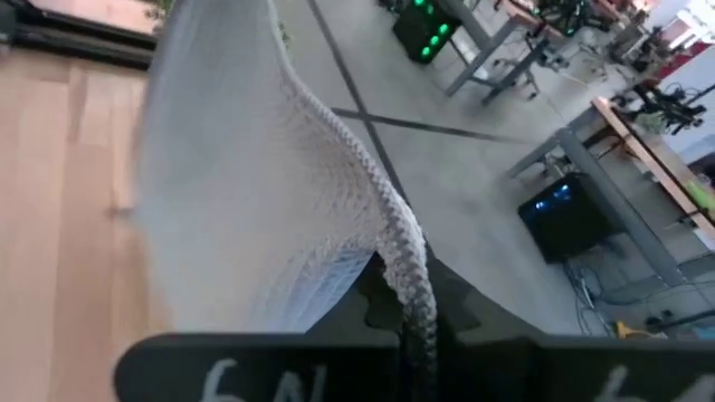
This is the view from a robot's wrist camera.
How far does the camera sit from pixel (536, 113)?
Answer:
Estimated at 419.8 cm.
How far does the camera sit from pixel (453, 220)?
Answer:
Estimated at 237.5 cm.
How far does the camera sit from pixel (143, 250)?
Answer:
Estimated at 45.2 cm.
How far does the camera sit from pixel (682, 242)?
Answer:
Estimated at 224.3 cm.
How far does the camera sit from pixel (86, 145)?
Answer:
Estimated at 48.8 cm.
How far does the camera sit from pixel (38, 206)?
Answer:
Estimated at 41.8 cm.
